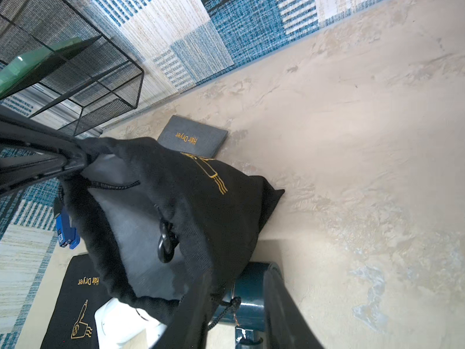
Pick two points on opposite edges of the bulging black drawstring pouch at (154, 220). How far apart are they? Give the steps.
Physical size ≈ 16.9 cm
Edges: (69, 177), (245, 266)
Size in the image = √((245 - 69)² + (266 - 177)²) = 197 px
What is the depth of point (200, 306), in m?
0.074
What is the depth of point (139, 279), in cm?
18.0
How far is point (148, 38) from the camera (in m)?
0.491
